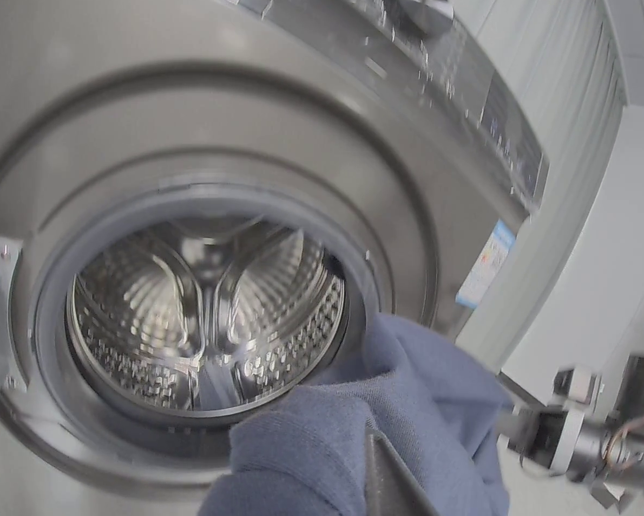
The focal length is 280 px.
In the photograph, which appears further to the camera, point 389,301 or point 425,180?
point 389,301

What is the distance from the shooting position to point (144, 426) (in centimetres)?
26.4

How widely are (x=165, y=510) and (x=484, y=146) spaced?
556 mm

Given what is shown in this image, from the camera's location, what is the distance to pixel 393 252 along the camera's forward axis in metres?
0.256

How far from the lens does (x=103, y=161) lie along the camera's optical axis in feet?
0.470

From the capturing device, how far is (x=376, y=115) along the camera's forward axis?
187mm

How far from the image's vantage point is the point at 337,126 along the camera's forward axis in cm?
19.0

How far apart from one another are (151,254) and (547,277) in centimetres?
238.1

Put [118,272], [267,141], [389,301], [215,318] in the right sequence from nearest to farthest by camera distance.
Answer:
[267,141]
[389,301]
[118,272]
[215,318]

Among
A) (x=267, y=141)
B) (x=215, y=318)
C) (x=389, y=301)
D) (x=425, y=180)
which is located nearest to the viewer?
(x=267, y=141)

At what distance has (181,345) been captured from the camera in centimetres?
50.8

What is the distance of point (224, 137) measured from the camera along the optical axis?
16.9 cm

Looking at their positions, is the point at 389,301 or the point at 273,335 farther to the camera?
the point at 273,335

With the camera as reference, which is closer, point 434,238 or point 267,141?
point 267,141

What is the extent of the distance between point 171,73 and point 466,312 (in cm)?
38.2

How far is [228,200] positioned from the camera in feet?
0.579

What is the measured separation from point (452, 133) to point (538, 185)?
0.183 meters

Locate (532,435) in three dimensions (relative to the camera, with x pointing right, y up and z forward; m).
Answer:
(0.168, -0.141, 0.162)

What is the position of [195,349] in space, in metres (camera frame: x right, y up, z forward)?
(-0.257, -0.178, 0.523)

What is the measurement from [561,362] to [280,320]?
226.6 centimetres

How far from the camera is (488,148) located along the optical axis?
0.231m

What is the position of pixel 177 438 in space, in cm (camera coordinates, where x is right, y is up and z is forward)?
(-17.9, -21.2, 28.0)

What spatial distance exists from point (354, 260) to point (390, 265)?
0.159ft
